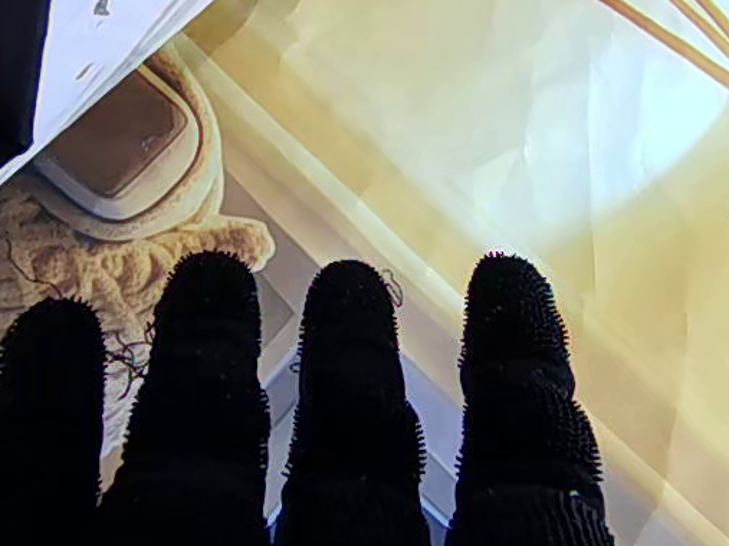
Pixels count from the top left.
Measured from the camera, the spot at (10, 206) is 20.3 in away.
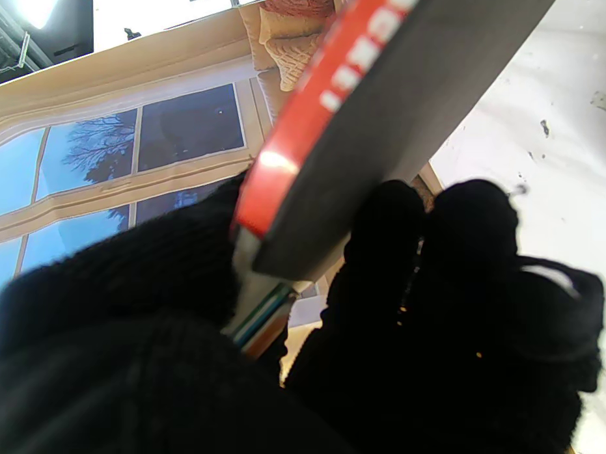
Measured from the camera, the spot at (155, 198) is 24.8 in away.
